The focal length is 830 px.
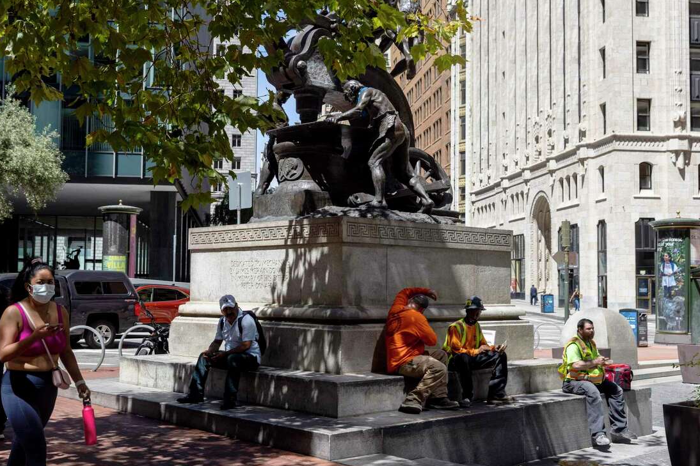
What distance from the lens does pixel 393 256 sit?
1005 cm

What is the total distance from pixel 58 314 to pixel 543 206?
60222 mm

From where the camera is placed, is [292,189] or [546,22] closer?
[292,189]

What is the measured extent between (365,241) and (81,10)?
397cm

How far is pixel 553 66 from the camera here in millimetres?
58553

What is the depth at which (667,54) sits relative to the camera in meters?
49.1

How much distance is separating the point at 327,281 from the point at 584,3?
157 feet

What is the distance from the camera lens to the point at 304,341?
951 cm

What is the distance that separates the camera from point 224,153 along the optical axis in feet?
28.5

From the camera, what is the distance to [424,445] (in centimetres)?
783

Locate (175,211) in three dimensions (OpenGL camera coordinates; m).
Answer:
(-8.95, 1.08, -42.52)

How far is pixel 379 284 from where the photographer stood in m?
9.86

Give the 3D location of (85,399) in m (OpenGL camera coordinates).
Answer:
(-1.72, -1.08, -5.39)

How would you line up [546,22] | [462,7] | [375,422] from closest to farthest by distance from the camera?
[375,422], [462,7], [546,22]

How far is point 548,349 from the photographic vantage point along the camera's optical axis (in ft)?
68.4

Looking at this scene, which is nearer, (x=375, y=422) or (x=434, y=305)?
(x=375, y=422)

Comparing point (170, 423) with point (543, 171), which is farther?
point (543, 171)

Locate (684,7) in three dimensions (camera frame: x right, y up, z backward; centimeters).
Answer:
(1974, 1331, -4933)

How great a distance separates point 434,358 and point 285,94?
490cm

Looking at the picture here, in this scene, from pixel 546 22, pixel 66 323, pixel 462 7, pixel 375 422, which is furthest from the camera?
pixel 546 22

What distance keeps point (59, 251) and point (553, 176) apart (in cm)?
3363

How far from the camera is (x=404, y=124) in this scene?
12.1 meters

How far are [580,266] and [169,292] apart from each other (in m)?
34.3
